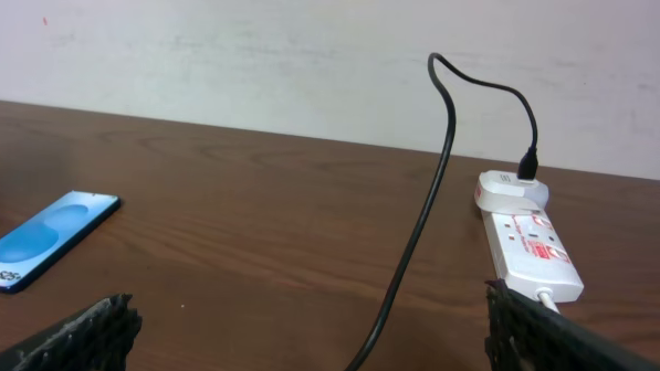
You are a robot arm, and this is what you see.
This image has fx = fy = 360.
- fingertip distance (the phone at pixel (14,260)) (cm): 36.8
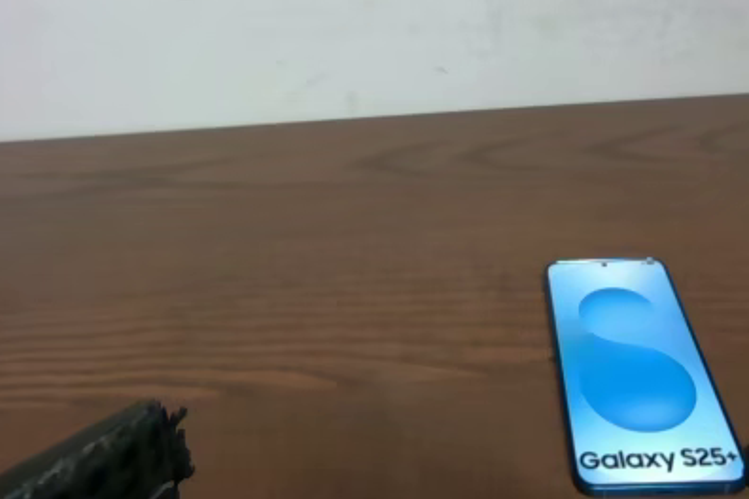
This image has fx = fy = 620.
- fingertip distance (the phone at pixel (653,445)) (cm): 20.7
